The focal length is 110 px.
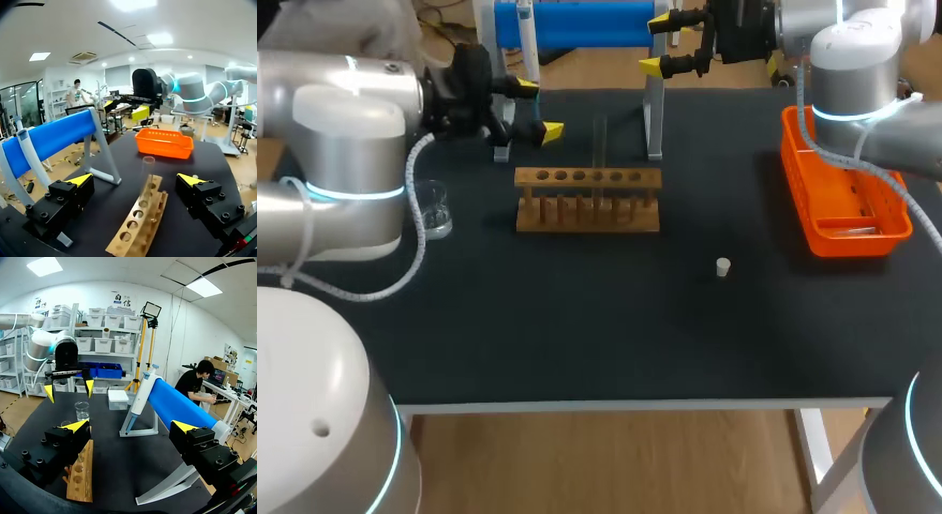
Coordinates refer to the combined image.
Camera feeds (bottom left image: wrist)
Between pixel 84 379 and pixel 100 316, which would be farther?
pixel 100 316

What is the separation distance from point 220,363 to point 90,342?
3.501 metres

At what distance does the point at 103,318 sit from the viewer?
1.711 metres

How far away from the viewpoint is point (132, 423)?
32.4 centimetres

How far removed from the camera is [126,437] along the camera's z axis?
42.6cm

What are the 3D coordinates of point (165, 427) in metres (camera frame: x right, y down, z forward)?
(0.174, 0.199, 0.495)

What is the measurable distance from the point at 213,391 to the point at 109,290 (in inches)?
143.16

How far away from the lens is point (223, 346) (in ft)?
8.826

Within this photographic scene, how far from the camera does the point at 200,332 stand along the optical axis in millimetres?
2412

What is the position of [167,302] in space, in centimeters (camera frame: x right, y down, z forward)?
(91.2, -195.2, 203.2)

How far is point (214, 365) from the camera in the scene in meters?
2.488

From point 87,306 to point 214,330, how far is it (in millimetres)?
3556

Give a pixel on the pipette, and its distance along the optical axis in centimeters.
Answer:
(141, 397), 29.7 centimeters

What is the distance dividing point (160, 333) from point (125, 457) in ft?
8.308

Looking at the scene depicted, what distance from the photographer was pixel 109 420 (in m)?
0.514

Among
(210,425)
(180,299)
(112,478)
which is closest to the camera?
(210,425)

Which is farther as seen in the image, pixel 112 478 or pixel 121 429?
pixel 121 429

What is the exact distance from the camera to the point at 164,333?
2.308m
